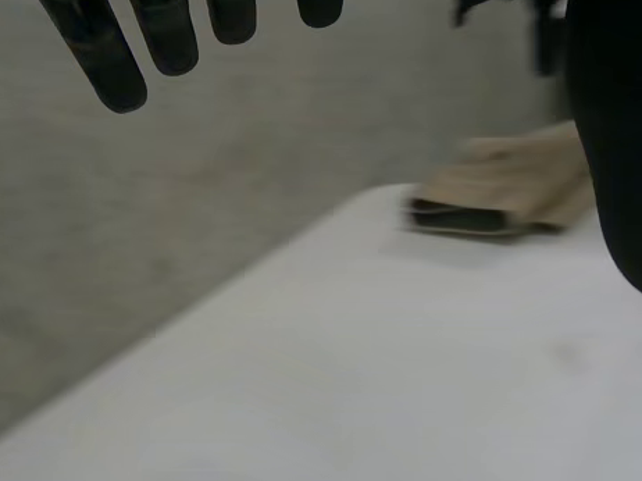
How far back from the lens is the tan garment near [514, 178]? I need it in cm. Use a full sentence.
The distance between the lens and the tan garment near [514, 178] is 61.4 cm.
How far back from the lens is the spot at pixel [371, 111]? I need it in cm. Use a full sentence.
The distance between the lens and the spot at pixel [371, 111] is 102.7 cm.
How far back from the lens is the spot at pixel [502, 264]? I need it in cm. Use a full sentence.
The distance between the lens and the spot at pixel [502, 264] is 56.5 cm.
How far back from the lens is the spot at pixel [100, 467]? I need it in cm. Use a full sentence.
The distance between the lens and the spot at pixel [100, 467] is 47.6 cm.
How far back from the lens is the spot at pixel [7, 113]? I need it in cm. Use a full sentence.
The distance between the lens and the spot at pixel [7, 113] is 59.7 cm.
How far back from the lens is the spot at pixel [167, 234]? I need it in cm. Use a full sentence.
The distance between the lens and the spot at pixel [167, 234] is 73.5 cm.
